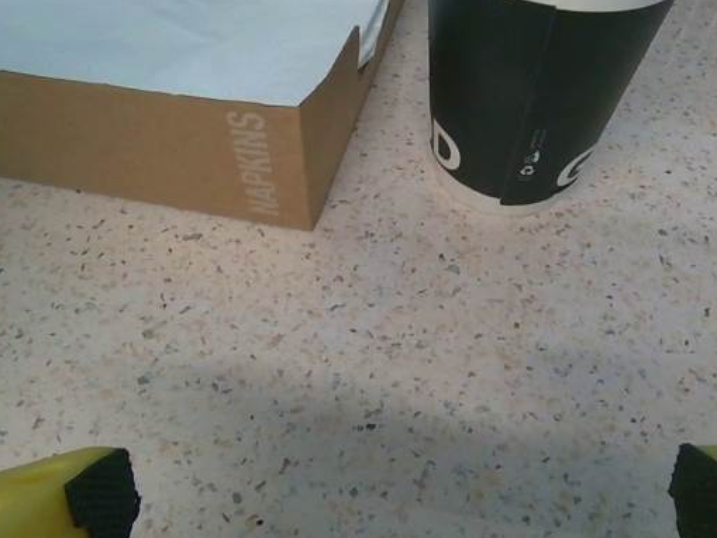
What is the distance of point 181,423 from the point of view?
172 mm

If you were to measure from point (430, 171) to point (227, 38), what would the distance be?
0.326 ft

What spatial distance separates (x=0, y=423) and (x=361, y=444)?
0.360 ft

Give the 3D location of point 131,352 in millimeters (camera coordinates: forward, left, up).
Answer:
(187, 75, -28)

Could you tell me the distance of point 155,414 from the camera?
17.4cm

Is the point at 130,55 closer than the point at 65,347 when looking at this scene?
No

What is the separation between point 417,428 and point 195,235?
0.374 feet

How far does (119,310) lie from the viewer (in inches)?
7.79

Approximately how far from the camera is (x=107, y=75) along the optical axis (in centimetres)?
20.3

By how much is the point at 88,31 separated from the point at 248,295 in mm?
126

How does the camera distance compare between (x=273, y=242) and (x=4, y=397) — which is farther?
(x=273, y=242)

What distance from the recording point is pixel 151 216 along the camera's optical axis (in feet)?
0.74

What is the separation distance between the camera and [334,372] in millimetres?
182

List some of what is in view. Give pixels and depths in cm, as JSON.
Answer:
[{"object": "napkin box", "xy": [154, 54], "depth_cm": 21.5}]

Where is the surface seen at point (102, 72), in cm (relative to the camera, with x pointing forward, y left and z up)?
(20.4, 9.2, 7.1)

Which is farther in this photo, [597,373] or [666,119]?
[666,119]

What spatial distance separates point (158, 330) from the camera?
0.632 ft

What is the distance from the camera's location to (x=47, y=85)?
19.2 cm
